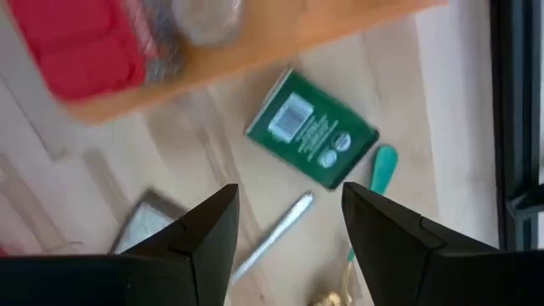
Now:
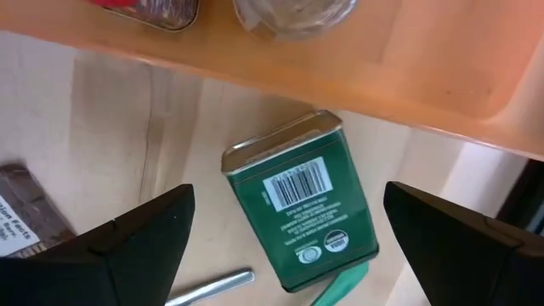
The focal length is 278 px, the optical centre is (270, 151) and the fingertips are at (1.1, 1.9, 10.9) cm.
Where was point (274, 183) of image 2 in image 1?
[275, 125]
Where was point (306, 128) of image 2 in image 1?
[278, 81]
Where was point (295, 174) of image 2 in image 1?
[284, 113]
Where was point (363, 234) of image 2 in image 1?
[357, 127]
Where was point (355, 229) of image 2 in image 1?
[349, 126]
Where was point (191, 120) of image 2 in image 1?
[216, 117]
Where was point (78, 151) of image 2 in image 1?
[173, 168]
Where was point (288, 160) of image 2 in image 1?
[275, 106]
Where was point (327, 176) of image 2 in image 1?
[305, 102]
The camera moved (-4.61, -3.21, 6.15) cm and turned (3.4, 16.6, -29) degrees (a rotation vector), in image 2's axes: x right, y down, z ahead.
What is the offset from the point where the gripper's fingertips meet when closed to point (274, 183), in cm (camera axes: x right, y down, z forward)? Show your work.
In image 1: (275, 125)
Lens distortion: small
Corrected for the turn = (275, 125) rotated by (-3.4, -16.6, 29) degrees = (205, 126)
Disparity in x = 205 - 274 = -69 px
Pixels from centre = 205 - 270 = -65 px
Depth = (focal length * move right - pixels from centre * move ahead) / disparity = (278 * (-4.61) - (-65) * 6.15) / (-69) = (-1281.58 - (-399.75)) / (-69) = -881.83 / (-69) = 12.8 cm
Right of the camera = (x - centre x) * depth / focal length = (274 - 270) * 12.8 / 278 = 0.2 cm
Down from the camera = (y - centre y) * depth / focal length = (183 - 151) * 12.8 / 278 = 1.5 cm
From the fingertips = (right, down, depth) - fingertips = (0.2, 1.5, 12.8) - (1.1, 1.9, 10.9) = (-0.9, -0.4, 1.9) cm
Would closing now pinch that exact spot? no
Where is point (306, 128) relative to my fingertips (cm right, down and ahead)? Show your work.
In image 1: (278, 81)
Lens distortion: small
Corrected for the turn = (278, 81) rotated by (-3.4, -16.6, 29) degrees = (229, 89)
Disparity in x = 229 - 306 = -77 px
Pixels from centre = 229 - 270 = -41 px
Depth = (focal length * move right - pixels from centre * move ahead) / disparity = (278 * (-4.61) - (-41) * 6.15) / (-77) = (-1281.58 - (-252.15)) / (-77) = -1029.43 / (-77) = 13.4 cm
Right of the camera = (x - centre x) * depth / focal length = (306 - 270) * 13.4 / 278 = 1.7 cm
Down from the camera = (y - centre y) * depth / focal length = (128 - 151) * 13.4 / 278 = -1.1 cm
From the fingertips = (right, down, depth) - fingertips = (1.7, -1.1, 13.4) - (1.1, 1.9, 10.9) = (0.6, -3.0, 2.5) cm
Would closing now pinch that exact spot? no
